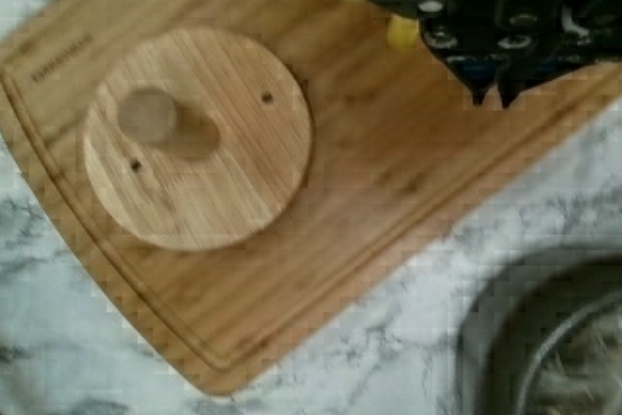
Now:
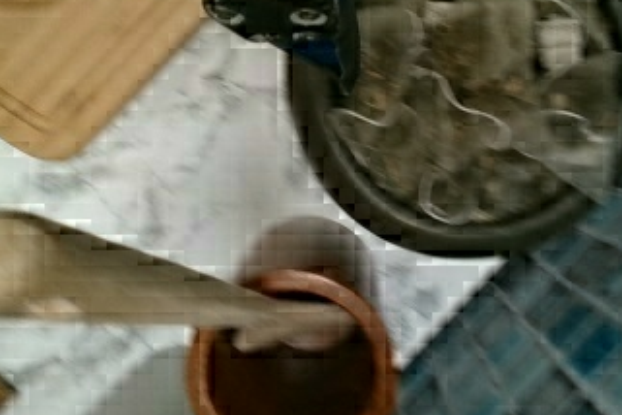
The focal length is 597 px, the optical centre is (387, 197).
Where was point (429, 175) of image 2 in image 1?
out of view
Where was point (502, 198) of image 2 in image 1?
out of view
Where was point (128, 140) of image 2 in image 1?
[288, 379]
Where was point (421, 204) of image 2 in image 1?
out of view
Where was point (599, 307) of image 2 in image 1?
out of view
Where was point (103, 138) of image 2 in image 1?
[264, 374]
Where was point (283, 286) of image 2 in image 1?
out of view
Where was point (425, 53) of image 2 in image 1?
out of view
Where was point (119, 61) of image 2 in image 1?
[295, 311]
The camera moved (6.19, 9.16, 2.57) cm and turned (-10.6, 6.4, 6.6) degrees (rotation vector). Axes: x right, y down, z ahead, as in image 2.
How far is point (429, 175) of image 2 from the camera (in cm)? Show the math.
Match in image 1: out of view, so can't triangulate
Depth ≈ 25.6 cm
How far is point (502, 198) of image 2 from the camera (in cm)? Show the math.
Match in image 1: out of view, so can't triangulate
Depth ≈ 26.0 cm
